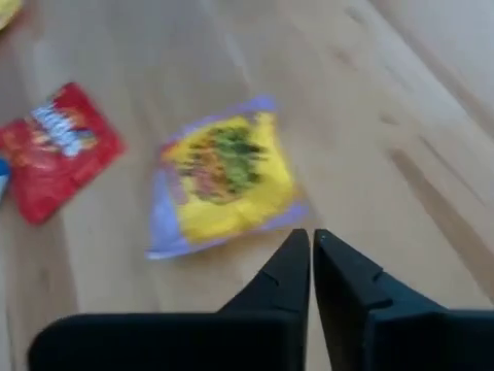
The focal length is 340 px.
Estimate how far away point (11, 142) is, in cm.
21.1
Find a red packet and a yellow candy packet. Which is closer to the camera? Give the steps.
Red packet: pixel (49, 149), depth ≈ 20.6 cm
Yellow candy packet: pixel (224, 176), depth ≈ 15.9 cm
Comparison: 15.9 < 20.6
Answer: yellow candy packet
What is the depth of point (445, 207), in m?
0.148
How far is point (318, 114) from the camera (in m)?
0.180
